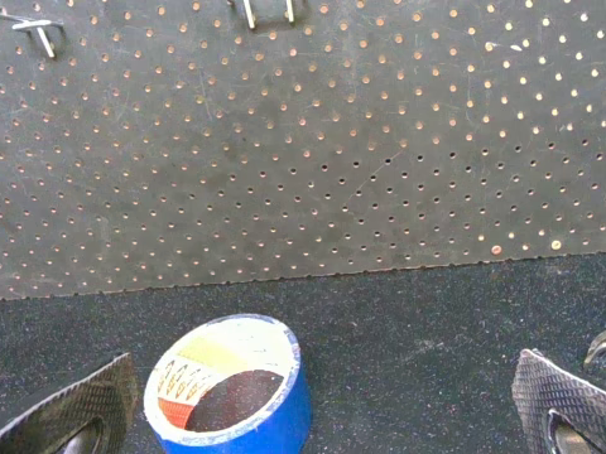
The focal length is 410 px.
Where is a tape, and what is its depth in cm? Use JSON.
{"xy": [225, 397], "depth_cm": 27.5}
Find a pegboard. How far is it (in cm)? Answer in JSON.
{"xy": [392, 134], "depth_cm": 32.8}
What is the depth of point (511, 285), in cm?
34.6
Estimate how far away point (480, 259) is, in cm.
37.4
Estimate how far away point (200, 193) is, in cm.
35.5
